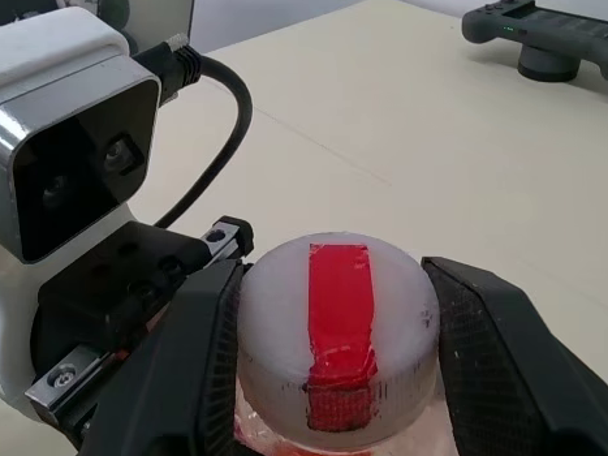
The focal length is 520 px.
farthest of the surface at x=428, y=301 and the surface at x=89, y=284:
the surface at x=89, y=284
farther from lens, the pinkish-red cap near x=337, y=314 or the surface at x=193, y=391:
the pinkish-red cap near x=337, y=314
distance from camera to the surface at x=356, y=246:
9.7cm
